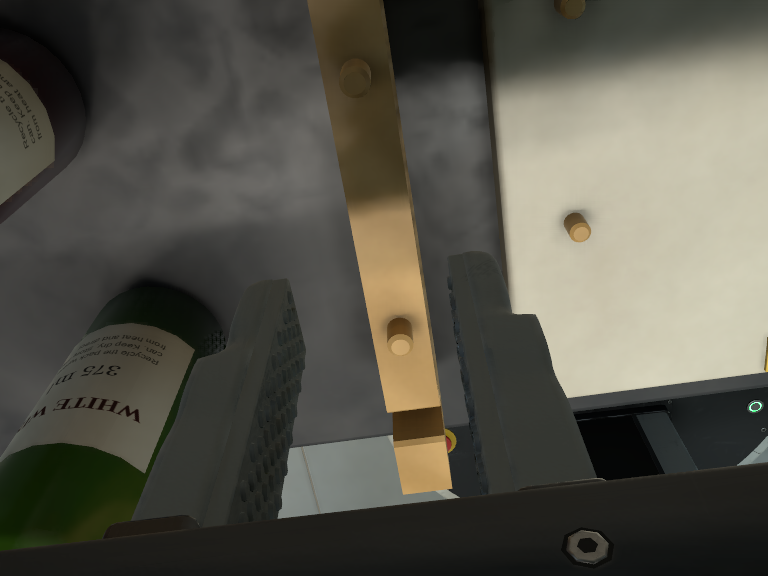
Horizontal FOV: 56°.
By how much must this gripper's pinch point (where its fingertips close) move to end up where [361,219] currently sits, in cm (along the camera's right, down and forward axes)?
(-0.4, -2.4, 4.8)

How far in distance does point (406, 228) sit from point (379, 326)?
1.36 inches

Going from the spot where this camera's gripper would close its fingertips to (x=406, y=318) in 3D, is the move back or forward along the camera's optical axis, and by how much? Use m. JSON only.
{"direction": "forward", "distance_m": 0.064}

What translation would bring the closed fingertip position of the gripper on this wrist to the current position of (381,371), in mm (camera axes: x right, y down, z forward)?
(1, 24, 74)

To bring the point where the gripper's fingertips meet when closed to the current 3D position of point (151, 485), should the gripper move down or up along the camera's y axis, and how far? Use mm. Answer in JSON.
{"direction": "down", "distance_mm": 25}

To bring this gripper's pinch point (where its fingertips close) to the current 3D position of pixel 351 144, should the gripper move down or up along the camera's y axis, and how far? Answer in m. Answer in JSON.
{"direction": "up", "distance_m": 0.044}

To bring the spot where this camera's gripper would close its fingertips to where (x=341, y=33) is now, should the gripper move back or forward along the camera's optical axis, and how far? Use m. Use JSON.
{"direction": "forward", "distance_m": 0.023}

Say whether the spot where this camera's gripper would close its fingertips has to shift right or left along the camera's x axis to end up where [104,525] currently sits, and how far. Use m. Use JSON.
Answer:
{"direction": "left", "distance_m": 0.076}

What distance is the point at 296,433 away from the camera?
0.35 m

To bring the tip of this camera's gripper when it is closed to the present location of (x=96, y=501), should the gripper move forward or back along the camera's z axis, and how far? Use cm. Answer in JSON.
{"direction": "forward", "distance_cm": 4.1}

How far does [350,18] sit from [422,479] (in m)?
0.16

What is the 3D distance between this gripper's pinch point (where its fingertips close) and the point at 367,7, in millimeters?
78

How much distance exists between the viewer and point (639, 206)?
276mm

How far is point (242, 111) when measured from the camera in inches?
10.94

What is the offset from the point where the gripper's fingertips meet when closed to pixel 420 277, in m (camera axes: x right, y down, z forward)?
(0.013, -0.007, 0.057)

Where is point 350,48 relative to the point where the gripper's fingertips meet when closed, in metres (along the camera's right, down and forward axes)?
(-0.007, -0.066, 0.025)

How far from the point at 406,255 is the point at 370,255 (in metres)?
0.01

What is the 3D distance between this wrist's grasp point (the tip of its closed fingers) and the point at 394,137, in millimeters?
58

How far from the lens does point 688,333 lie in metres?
0.30

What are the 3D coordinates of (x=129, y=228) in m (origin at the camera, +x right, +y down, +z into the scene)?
(-0.105, -0.025, 0.300)
